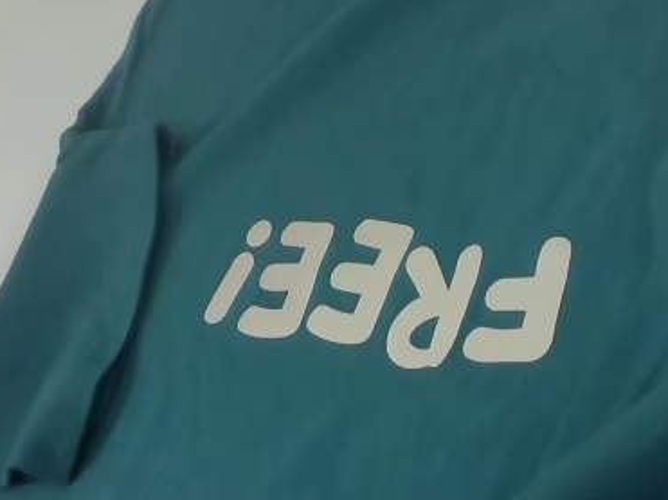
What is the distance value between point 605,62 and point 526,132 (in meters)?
0.038

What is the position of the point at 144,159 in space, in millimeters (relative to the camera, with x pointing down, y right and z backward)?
(-45, -94, -551)

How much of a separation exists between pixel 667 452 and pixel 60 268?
35.9 cm

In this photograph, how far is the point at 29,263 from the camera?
1.918 feet

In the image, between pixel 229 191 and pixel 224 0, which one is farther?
pixel 224 0

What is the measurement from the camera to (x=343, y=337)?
1.396ft

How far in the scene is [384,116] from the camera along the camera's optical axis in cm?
47.6

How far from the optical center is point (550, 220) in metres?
0.391

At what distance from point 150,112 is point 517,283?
279 mm

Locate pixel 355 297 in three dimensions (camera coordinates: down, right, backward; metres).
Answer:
(0.019, 0.009, -0.432)

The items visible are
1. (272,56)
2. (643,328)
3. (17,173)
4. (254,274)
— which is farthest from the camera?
(17,173)

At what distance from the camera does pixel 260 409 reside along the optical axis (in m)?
0.434

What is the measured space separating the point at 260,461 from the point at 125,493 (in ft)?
0.241

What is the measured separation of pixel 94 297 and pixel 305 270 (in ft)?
0.428

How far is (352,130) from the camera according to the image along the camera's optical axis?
48.6 cm

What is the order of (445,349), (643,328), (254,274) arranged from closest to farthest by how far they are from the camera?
1. (643,328)
2. (445,349)
3. (254,274)

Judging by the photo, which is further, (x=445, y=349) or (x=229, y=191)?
(x=229, y=191)

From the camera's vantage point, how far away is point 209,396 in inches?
17.93

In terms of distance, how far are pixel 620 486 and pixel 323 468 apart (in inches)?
5.16

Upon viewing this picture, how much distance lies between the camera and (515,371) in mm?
367

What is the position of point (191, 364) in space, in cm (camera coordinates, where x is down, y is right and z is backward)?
(5.0, -6.2, -47.3)

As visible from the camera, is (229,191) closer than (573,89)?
No

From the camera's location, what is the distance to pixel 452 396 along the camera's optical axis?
1.239ft
